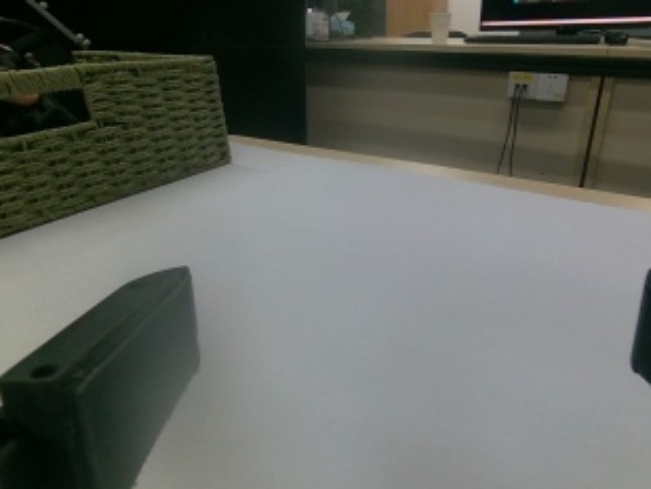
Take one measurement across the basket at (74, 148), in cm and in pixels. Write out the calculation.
Actual span ~ 11.7 cm
Edges: (54, 67), (80, 208)
Span in the image = sqrt((80 - 54)**2 + (208 - 67)**2) = 143 px
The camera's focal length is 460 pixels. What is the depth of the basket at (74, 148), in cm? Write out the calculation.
Depth = focal length * actual span / span in the image = 460 * 11.7 / 143 = 37.6 cm
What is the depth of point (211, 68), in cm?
50.0
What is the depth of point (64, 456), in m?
0.055
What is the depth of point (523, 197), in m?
0.432
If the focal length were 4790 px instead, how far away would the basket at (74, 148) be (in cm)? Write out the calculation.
Depth = focal length * actual span / span in the image = 4790 * 11.7 / 143 = 391.9 cm
